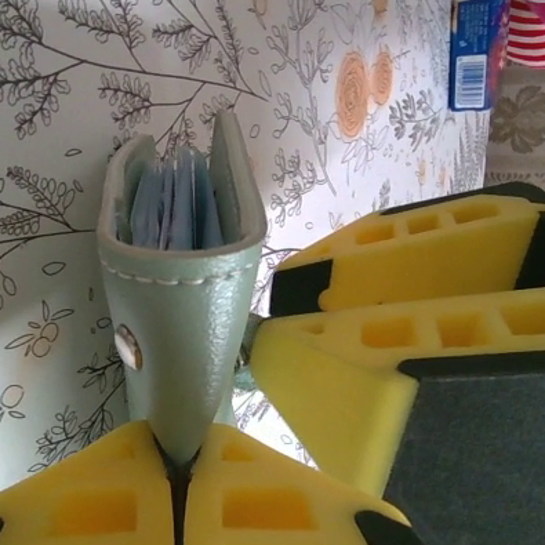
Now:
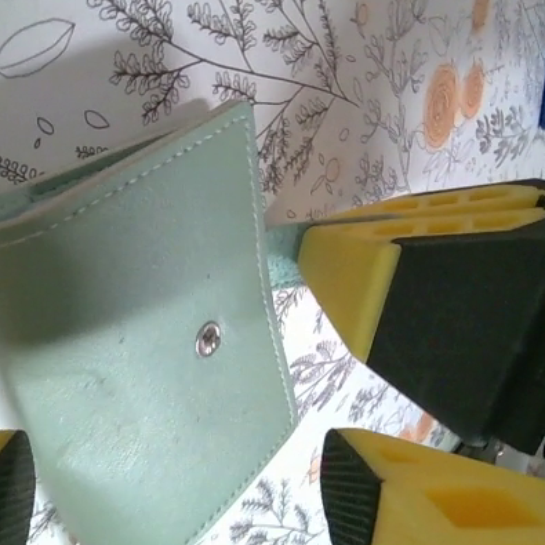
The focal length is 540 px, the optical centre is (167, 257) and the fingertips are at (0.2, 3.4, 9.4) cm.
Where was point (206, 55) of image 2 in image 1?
[86, 56]
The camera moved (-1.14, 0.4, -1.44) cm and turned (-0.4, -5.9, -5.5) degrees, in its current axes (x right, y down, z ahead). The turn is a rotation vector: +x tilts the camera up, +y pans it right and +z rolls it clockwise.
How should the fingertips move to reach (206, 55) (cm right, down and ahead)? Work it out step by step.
Match in image 1: (86, 56)
Lens distortion: small
With the camera's turn undone = (86, 56) rotated by (0.4, 5.9, 5.5) degrees = (162, 49)
Disparity in x = 162 - 206 = -44 px
Pixels from centre = 162 - 167 = -5 px
Depth = (focal length × move right - pixels from centre × move ahead) / disparity = (540 × (-1.14) - (-5) × (-1.44)) / (-44) = (-615.6 - 7.2) / (-44) = -622.8 / (-44) = 14.2 cm
Right of the camera = (x - centre x) × depth / focal length = (206 - 167) × 14.2 / 540 = 1.0 cm
Down from the camera = (y - centre y) × depth / focal length = (55 - 257) × 14.2 / 540 = -5.3 cm
Offset = (right, down, depth) - fingertips = (1.0, -5.3, 14.2) - (0.2, 3.4, 9.4) = (0.8, -8.7, 4.8) cm
Is that point where the fingertips would close? no
